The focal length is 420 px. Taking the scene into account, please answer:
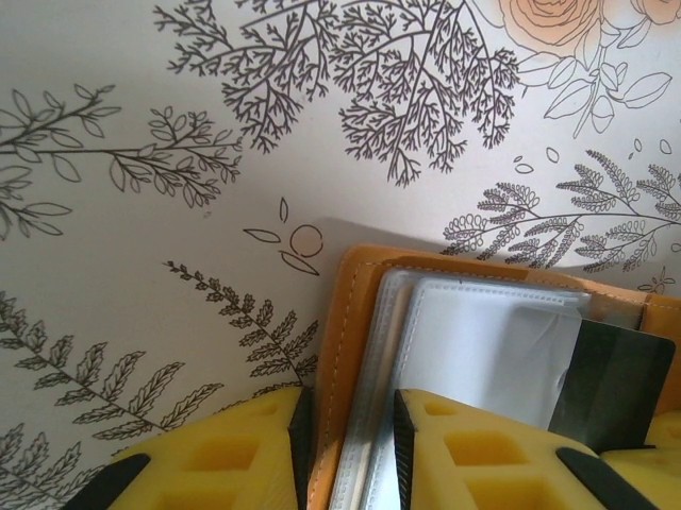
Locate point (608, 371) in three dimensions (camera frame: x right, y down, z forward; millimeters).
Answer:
(74, 33, 116)

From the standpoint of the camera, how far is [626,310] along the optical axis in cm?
12.5

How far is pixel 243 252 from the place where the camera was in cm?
8.5

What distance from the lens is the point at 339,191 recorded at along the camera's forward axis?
0.09 metres

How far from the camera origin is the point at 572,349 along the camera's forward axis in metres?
0.11

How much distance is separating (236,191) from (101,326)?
0.04 meters

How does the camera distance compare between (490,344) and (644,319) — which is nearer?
(490,344)

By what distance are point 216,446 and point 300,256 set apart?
4.0cm

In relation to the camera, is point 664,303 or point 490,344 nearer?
point 490,344

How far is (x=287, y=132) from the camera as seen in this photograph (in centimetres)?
8.4

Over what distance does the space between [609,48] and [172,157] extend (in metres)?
0.12

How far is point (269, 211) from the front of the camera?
8.6cm

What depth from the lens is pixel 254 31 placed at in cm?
7.7

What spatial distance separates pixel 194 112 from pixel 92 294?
0.128 ft

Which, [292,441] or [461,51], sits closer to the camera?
[292,441]

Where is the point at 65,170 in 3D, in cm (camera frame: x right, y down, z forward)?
(-4.8, -1.5, 7.1)

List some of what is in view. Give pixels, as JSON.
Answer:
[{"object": "clear sleeves", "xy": [468, 340]}]

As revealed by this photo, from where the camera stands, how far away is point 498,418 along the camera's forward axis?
0.242ft
